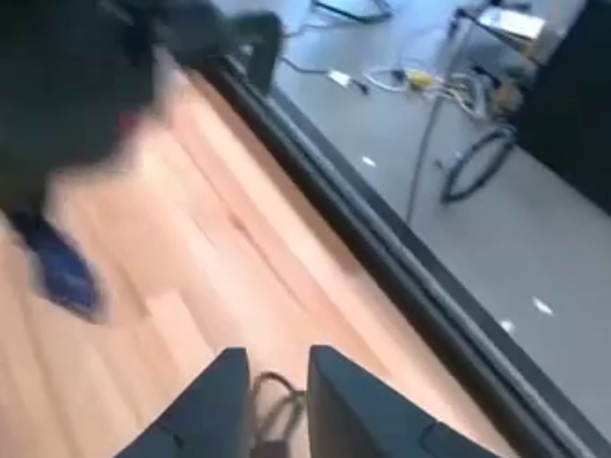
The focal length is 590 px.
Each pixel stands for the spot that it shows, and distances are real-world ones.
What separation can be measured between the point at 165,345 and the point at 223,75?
0.28 m

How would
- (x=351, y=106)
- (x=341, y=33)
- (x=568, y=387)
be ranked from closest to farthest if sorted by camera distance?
(x=568, y=387)
(x=351, y=106)
(x=341, y=33)

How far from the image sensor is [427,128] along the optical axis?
7.995 feet

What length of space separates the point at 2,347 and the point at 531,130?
2419 millimetres

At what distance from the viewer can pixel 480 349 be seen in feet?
1.23

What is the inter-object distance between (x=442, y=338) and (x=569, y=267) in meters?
1.83

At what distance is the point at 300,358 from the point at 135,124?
8.07 inches

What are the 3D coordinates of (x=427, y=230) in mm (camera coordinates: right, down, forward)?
(381, 10, 1959)

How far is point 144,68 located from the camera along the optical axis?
16.7cm

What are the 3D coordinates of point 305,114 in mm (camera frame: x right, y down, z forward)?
(-8, -423, 2260)

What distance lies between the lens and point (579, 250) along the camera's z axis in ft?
6.97

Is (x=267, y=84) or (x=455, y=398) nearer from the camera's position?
(x=455, y=398)

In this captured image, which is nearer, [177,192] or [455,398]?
[455,398]

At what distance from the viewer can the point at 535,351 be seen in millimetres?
1711

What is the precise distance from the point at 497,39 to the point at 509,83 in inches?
16.69

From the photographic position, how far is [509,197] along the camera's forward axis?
223.4 cm

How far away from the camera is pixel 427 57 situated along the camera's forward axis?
2.91 metres

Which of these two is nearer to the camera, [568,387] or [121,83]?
[121,83]

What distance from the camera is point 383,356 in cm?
37.3

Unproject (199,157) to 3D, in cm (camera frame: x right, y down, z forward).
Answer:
(-8.2, -5.5, 45.7)

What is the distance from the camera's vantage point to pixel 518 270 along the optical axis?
1952 millimetres

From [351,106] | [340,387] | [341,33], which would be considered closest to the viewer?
[340,387]

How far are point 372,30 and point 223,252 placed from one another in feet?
9.15
